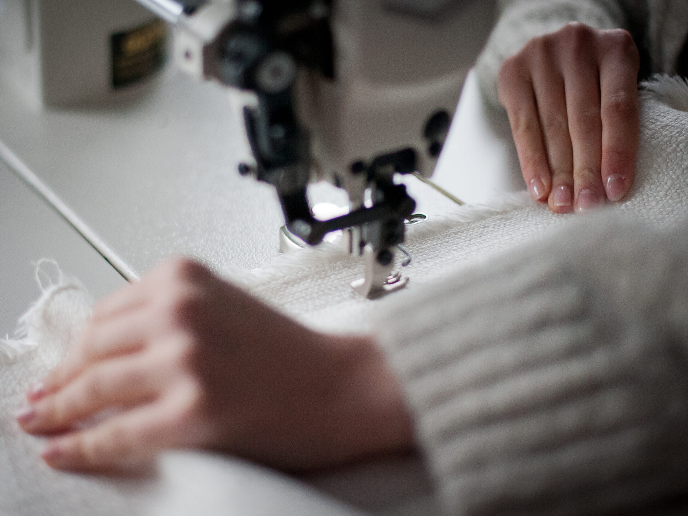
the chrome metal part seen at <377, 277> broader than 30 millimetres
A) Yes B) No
B
